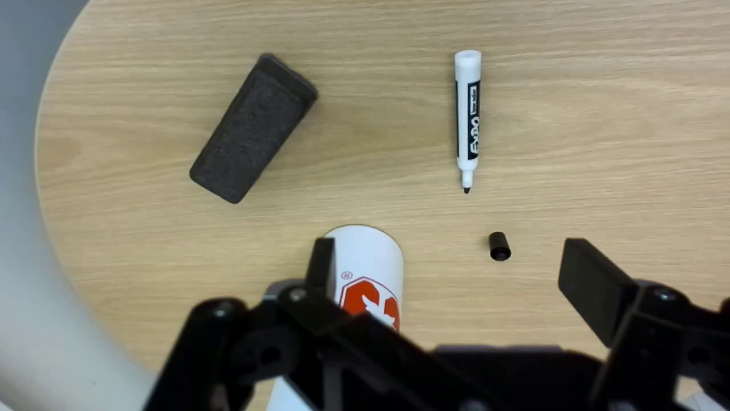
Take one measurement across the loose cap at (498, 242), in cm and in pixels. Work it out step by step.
Real span: about 2.7 cm
Edge pixels: (497, 232), (501, 261)
Span in pixels = sqrt((501 - 497)^2 + (261 - 232)^2) = 29 px
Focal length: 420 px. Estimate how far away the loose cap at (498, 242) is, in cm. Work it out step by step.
Distance = focal length * real span / span in pixels = 420 * 2.7 / 29 = 39.1 cm
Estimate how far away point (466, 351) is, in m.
0.096
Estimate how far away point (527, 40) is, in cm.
29.3
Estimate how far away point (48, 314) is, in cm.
55.3
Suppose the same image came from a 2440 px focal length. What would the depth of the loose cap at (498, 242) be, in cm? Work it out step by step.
Distance = focal length * real span / span in pixels = 2440 * 2.7 / 29 = 227.2 cm
